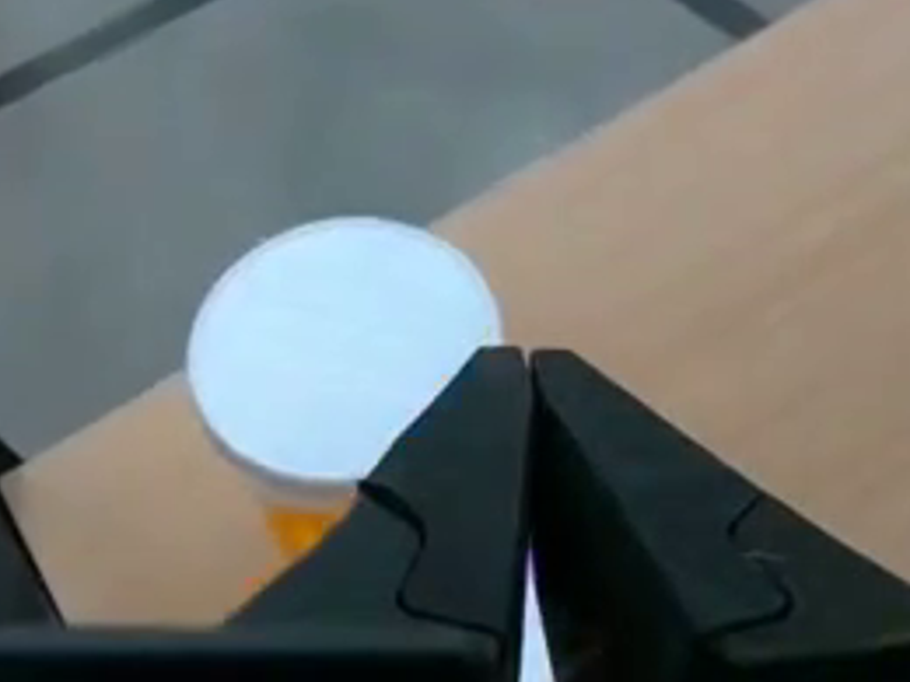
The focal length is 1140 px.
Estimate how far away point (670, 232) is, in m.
0.255
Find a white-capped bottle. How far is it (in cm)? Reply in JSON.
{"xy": [341, 347], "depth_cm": 15.8}
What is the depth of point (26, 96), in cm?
171.2
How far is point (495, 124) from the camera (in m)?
1.595
